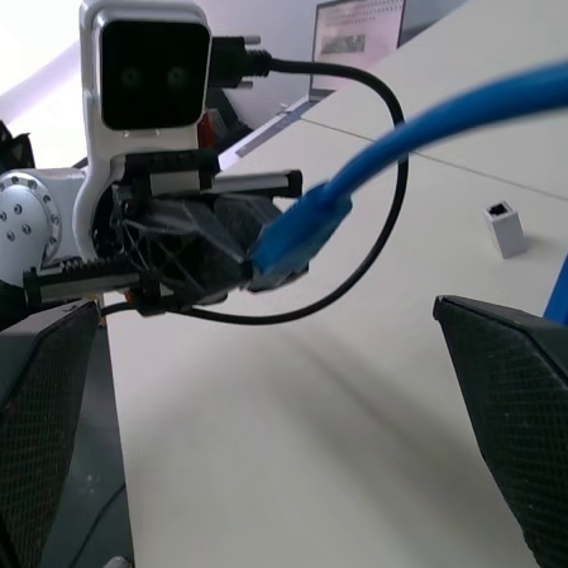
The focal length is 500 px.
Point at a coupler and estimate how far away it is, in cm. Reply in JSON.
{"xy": [502, 230], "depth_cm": 34.1}
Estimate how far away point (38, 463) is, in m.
0.07
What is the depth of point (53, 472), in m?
0.07
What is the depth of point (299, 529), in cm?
27.4
